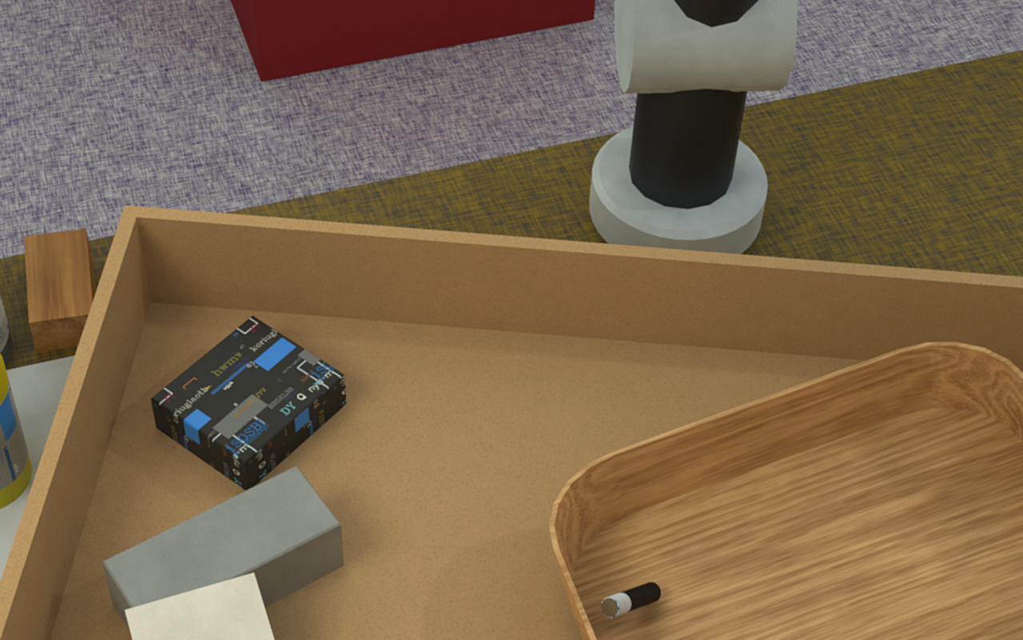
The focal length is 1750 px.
whether the box located at (249,402) is farther from the viewer than the spot at (6,247) Answer: Nope
depth of the battery located at (630,599)
Give it in cm. No need to be exact. Answer: Approximately 88 centimetres
which of the spot at (750,406) and the spot at (742,250) does the camera see from farther away Answer: The spot at (742,250)
camera to the block located at (58,287) distance pls
Give it in cm. No need to be exact. Answer: Approximately 104 centimetres
Determine whether the spot at (524,166) or the spot at (324,526) is closer to the camera. Answer: The spot at (324,526)
What's the range from the camera to the spot at (234,353), in cm? No need to be exact. Answer: Approximately 100 centimetres
